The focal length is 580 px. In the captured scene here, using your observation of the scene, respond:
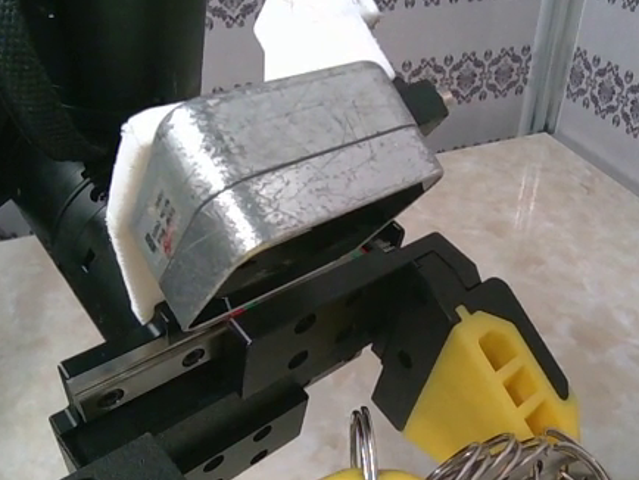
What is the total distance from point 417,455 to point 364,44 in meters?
0.35

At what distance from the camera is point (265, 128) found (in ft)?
0.28

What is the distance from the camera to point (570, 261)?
0.56 m

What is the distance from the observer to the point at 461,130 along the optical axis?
82.5 centimetres

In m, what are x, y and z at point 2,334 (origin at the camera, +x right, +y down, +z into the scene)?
(-0.275, 0.083, 0.521)

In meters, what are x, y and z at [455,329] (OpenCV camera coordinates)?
(0.036, 0.023, 0.148)

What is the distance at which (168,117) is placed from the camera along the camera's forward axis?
0.288 feet

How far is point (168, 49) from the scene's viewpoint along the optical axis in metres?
0.15

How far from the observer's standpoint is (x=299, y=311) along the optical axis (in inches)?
5.47

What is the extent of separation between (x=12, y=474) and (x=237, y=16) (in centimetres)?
49.1

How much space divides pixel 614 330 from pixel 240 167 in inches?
19.08

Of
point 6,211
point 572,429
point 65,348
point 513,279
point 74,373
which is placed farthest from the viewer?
point 6,211

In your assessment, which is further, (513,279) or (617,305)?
(513,279)

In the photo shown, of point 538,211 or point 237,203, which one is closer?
point 237,203

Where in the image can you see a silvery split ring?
(364, 446)

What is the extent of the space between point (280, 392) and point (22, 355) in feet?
1.35

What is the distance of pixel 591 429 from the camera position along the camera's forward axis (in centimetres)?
39.9

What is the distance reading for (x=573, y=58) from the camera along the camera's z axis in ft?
2.54
